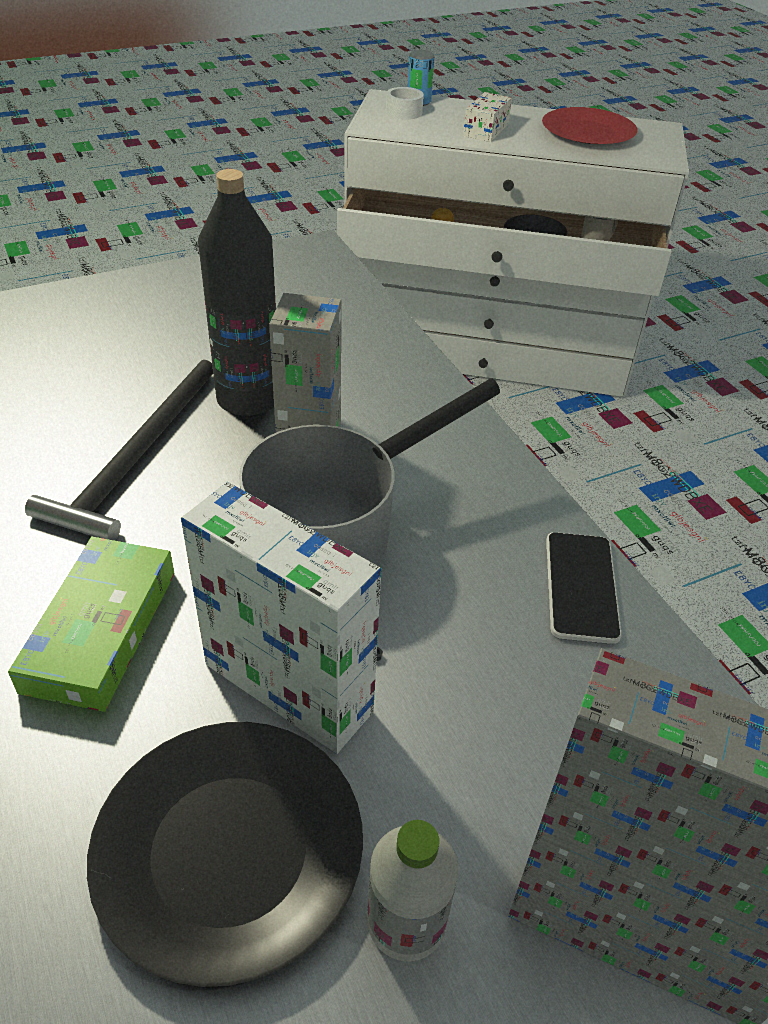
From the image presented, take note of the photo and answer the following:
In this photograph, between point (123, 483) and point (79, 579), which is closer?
point (79, 579)

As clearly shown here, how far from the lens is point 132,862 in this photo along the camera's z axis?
2.434ft

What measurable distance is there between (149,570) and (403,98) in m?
1.846

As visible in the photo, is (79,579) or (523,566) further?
(523,566)

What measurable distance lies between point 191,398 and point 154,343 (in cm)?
16.0

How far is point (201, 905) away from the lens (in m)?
0.724

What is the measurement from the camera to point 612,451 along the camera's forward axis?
2.417 metres

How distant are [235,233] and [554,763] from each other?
2.215ft

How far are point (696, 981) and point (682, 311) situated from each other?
2.619 metres

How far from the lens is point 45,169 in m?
3.539

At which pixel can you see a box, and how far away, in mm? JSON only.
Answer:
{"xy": [93, 624], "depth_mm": 881}

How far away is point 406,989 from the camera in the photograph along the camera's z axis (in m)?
0.688

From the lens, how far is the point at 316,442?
104.5 centimetres

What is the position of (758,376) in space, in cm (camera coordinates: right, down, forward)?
(114.2, -41.3, 269.9)

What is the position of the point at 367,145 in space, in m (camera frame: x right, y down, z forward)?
(-0.041, -0.919, 2.218)

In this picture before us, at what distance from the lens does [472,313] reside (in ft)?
8.166

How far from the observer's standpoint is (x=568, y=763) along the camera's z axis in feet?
1.823

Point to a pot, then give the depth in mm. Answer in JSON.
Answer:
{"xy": [342, 474], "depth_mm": 1073}

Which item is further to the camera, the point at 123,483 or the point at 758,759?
the point at 123,483
